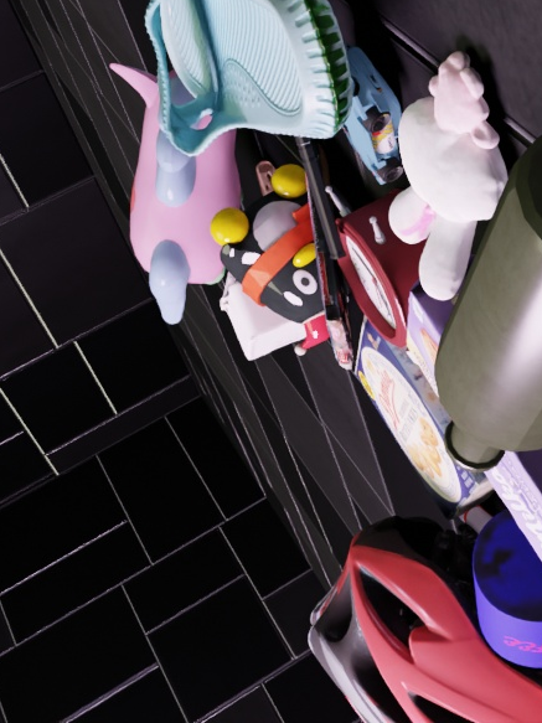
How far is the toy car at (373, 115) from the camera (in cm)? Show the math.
Endpoints: (348, 46), (385, 184)
Actual span ~ 8.1 cm
Span in the image = sqrt((385 - 348)**2 + (184 - 46)**2) = 143 px
Focal length ~ 1140 px
Distance from the camera = focal length * actual span / span in the image = 1140 * 8.1 / 143 = 64.6 cm
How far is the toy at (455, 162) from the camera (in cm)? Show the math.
Endpoints: (463, 52), (433, 298)
Actual span ~ 12.1 cm
Span in the image = sqrt((463 - 433)**2 + (298 - 52)**2) = 248 px
Distance from the camera = focal length * actual span / span in the image = 1140 * 12.1 / 248 = 55.6 cm
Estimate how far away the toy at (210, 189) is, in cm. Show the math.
Endpoints: (142, 71), (173, 324)
Actual span ~ 21.6 cm
Span in the image = sqrt((173 - 142)**2 + (324 - 71)**2) = 255 px
Distance from the camera = focal length * actual span / span in the image = 1140 * 21.6 / 255 = 96.6 cm
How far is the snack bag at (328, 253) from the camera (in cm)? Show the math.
Endpoints: (311, 140), (347, 370)
Actual span ~ 16.3 cm
Span in the image = sqrt((347 - 311)**2 + (370 - 140)**2) = 233 px
Distance from the camera = focal length * actual span / span in the image = 1140 * 16.3 / 233 = 79.8 cm
